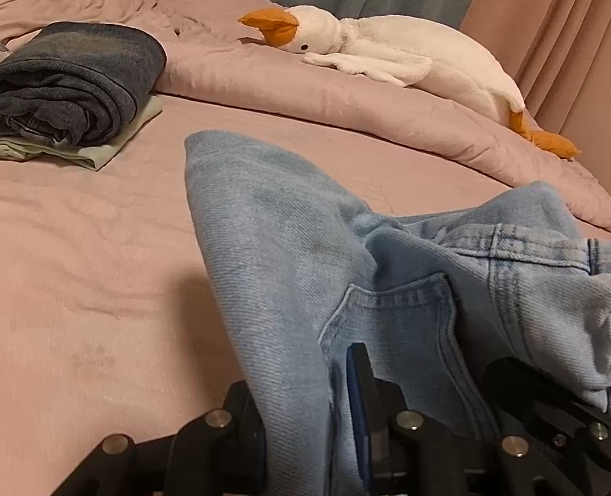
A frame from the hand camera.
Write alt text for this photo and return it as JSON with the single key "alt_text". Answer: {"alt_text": "A gripper holding light blue denim over a bed with pink bedding, with folded clothes and a white plush bird in the background."}
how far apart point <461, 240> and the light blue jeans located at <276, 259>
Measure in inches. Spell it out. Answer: three inches
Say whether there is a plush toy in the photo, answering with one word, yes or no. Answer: Yes
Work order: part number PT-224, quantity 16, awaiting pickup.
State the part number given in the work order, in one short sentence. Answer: The part number is PT-224.
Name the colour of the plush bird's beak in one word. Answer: Orange
